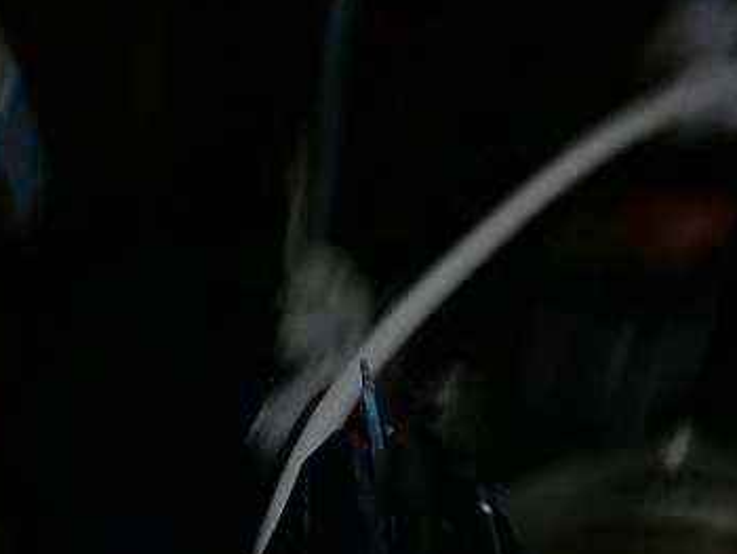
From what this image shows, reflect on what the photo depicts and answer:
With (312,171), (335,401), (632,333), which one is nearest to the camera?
(335,401)

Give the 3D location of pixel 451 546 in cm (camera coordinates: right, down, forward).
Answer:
(0.8, 2.5, 7.9)

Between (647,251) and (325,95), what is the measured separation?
0.751ft

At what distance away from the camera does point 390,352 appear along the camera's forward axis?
300mm

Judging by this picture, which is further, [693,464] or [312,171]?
[693,464]

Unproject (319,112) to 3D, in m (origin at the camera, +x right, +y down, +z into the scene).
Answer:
(-0.023, -0.073, 0.389)

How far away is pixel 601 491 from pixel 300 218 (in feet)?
0.851

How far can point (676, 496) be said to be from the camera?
20.60 inches

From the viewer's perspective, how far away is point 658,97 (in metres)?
0.355

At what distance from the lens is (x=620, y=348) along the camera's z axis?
53.5 cm

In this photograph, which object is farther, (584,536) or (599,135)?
(584,536)

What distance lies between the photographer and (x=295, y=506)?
8.6cm

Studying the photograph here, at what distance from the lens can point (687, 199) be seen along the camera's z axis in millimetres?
521

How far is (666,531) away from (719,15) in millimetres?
286

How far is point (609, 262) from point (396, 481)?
45.0 centimetres

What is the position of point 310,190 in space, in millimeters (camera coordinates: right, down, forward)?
(-27, -39, 393)

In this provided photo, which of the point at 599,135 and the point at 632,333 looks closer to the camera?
the point at 599,135

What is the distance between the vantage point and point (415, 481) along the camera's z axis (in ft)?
0.284

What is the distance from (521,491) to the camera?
493mm

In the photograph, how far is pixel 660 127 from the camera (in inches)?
13.94

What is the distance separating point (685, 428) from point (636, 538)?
0.358 ft

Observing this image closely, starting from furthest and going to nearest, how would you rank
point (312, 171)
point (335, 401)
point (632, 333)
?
point (632, 333) > point (312, 171) > point (335, 401)

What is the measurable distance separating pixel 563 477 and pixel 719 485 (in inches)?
3.89
